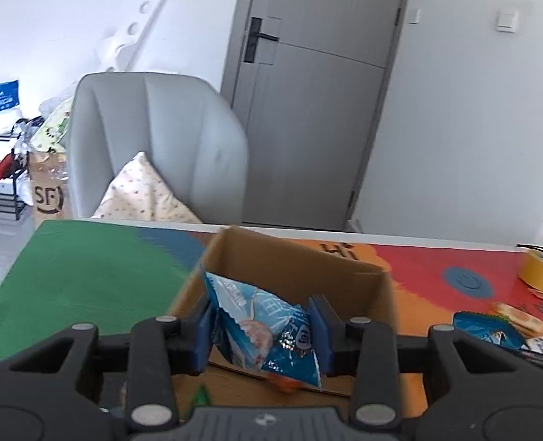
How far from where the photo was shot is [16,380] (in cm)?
6.0

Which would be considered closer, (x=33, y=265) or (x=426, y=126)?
(x=33, y=265)

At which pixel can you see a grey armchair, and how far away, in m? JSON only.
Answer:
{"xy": [156, 147], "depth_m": 0.892}

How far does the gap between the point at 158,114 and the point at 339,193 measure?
1.49 meters

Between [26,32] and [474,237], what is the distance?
2203 millimetres

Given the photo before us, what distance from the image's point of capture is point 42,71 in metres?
1.56

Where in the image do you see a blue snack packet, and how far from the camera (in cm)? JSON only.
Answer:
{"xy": [264, 332], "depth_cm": 12.9}

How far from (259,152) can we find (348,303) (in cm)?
171.4

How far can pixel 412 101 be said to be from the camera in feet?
5.58

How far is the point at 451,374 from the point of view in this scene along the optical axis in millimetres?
72

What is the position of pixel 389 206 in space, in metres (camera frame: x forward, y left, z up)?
(1.856, -0.593, 0.067)

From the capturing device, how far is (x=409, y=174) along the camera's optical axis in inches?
67.27

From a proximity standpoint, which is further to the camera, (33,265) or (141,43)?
(141,43)

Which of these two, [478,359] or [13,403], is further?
[478,359]

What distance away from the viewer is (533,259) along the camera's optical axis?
57.2 centimetres

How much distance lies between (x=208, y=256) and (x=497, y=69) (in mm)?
1344

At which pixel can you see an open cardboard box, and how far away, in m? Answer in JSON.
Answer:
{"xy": [336, 275], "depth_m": 0.338}

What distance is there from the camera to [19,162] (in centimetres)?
158.1

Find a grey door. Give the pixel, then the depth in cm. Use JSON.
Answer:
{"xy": [321, 49], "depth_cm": 180.3}

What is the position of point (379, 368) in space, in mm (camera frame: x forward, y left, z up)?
(78, -24, -33)

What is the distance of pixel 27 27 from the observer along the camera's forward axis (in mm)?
1434
